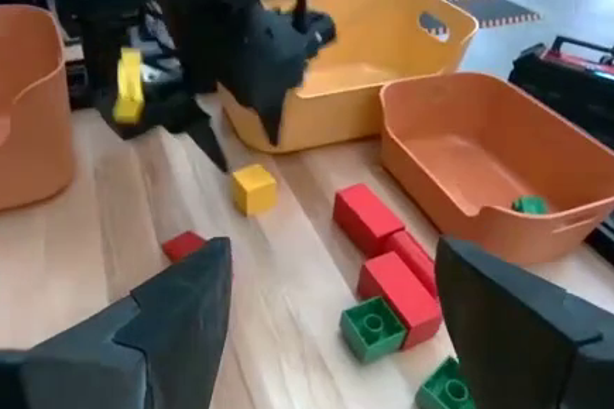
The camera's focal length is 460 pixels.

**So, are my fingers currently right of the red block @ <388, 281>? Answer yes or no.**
no

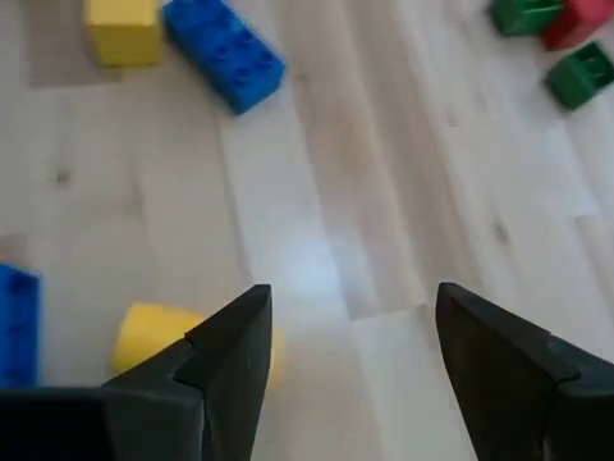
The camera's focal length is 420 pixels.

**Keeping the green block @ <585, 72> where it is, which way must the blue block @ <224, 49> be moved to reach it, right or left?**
right

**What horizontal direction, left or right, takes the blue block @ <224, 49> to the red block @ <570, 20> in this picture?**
right

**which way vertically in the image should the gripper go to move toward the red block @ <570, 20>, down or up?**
up

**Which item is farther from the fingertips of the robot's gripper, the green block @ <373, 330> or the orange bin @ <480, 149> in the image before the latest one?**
the orange bin

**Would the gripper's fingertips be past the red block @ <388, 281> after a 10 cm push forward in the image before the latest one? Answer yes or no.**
no

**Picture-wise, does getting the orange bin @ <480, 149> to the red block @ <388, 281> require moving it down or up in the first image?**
down

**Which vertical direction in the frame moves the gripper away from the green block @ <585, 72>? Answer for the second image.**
down

